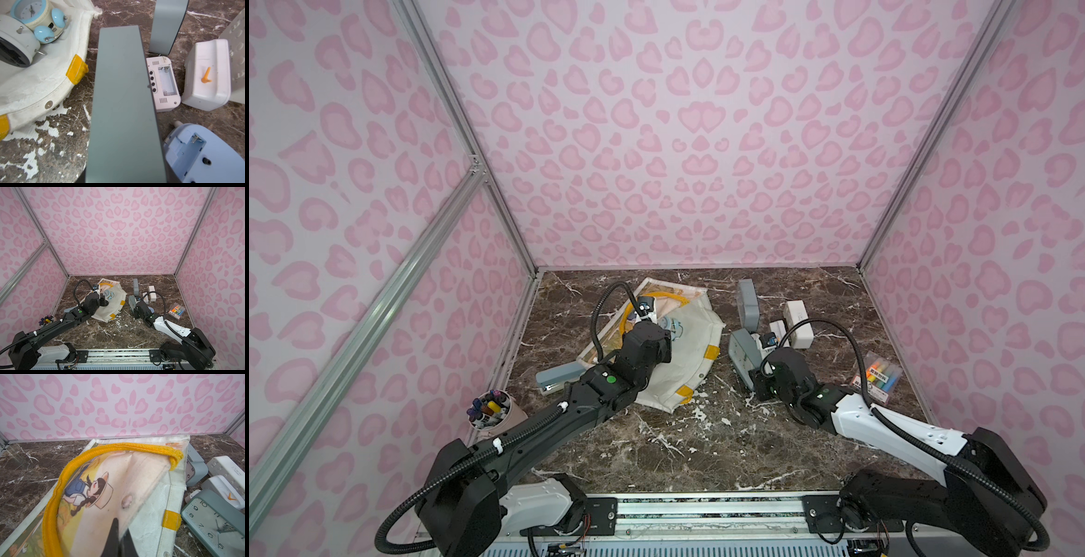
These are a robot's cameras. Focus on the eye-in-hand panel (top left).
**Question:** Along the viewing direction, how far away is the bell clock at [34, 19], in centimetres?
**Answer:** 20.6 centimetres

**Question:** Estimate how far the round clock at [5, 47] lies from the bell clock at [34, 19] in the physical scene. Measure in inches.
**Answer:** 2.8 inches

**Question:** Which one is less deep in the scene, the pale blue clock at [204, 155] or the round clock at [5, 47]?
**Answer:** the pale blue clock

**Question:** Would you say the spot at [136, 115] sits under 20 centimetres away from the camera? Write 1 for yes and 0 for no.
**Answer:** 1

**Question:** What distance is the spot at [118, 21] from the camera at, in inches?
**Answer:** 10.5 inches

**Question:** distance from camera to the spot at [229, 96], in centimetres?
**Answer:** 12.0 centimetres

